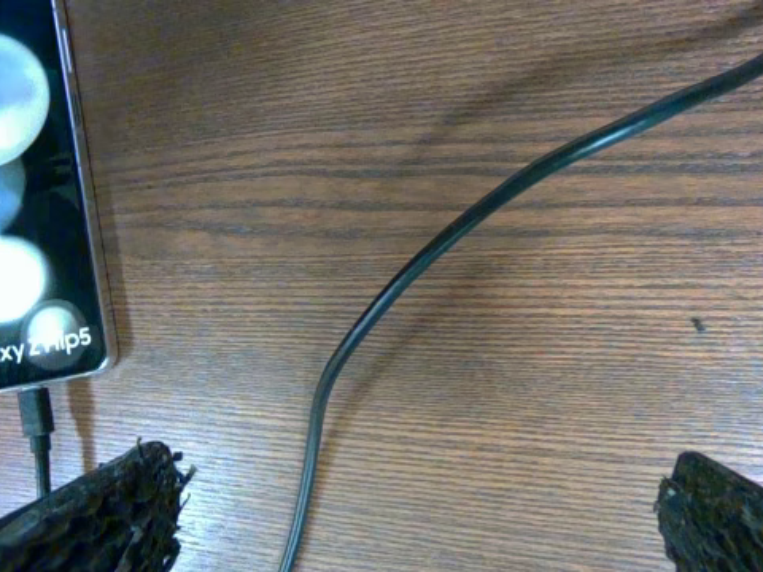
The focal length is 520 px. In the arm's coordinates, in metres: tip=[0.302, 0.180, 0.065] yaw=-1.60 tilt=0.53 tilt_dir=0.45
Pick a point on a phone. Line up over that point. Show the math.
Phone: pixel (19, 310)
Going straight down, the gripper lands at: (487, 399)
Gap right in the picture ≈ -0.188 m
Gap up in the picture ≈ 0.028 m
Picture right, in the arm's axes = (cos(yaw), sin(yaw)) = (cos(-1.60), sin(-1.60)) = (-0.029, -1.000)
Picture up, in the arm's axes = (-sin(yaw), cos(yaw)) = (1.000, -0.029)
Move = gap right * picture right + gap up * picture up = -0.188 * (-0.029, -1.000) + 0.028 * (1.000, -0.029) = (0.033, 0.187) m
New position = tip + move = (0.302, 0.180) + (0.033, 0.187) = (0.335, 0.367) m
Length of the move = sqrt(0.033^2 + 0.187^2) = 0.190 m
Lined up before moving (within 0.02 m)? 0.190 >= 0.02, so no
